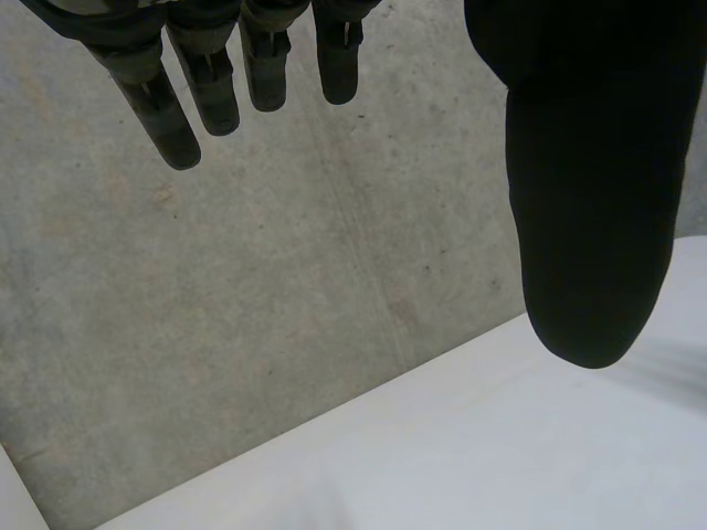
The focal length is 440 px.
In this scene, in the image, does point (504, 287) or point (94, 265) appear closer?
point (94, 265)

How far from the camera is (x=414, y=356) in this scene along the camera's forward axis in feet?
2.463

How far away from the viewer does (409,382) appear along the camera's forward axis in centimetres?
71.3

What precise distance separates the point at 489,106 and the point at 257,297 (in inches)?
20.25

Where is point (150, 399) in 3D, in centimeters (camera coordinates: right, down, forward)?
(-30.0, 19.3, 63.6)

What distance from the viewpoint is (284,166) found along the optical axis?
26.21 inches

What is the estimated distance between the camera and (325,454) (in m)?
0.613

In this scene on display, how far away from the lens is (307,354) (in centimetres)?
69.7

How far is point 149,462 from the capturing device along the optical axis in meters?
0.642

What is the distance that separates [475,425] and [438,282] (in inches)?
10.35

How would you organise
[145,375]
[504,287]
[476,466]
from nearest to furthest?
1. [476,466]
2. [145,375]
3. [504,287]

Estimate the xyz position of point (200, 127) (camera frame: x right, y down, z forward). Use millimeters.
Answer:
(-224, -206, 628)

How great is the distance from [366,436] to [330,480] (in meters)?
0.083

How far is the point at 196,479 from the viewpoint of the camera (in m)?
0.653

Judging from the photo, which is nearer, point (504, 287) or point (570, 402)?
point (570, 402)

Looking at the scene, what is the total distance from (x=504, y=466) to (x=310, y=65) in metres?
0.612

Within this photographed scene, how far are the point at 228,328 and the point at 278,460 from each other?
209 mm

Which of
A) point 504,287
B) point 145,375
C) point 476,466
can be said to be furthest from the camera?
point 504,287

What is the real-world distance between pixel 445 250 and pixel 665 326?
1.142 ft

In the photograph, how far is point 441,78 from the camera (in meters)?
0.727

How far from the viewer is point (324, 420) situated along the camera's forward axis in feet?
2.261

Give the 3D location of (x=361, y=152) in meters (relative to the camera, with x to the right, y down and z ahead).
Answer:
(0.012, -0.186, 0.698)
